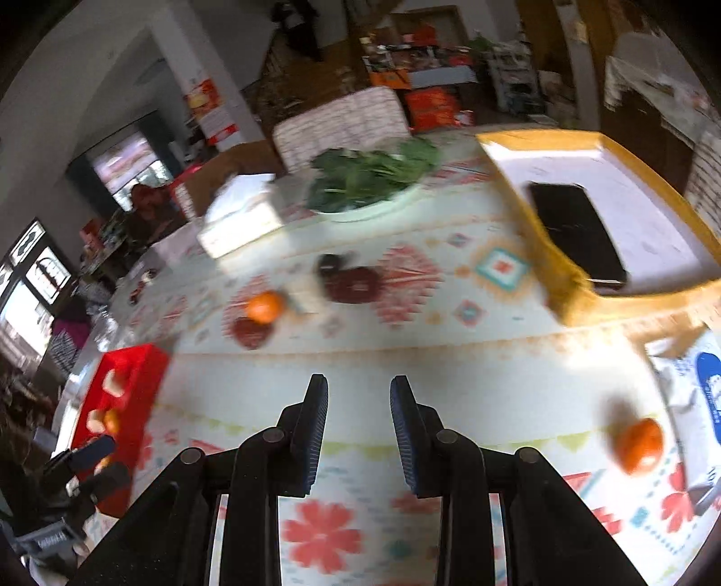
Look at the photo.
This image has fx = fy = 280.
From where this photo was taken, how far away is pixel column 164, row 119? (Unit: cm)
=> 396.2 cm
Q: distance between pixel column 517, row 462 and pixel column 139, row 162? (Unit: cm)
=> 671.3 cm
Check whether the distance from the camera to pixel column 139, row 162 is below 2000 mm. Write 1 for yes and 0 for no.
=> 0
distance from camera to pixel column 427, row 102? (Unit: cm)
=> 154.9 cm
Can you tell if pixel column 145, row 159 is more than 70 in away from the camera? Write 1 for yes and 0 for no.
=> 1
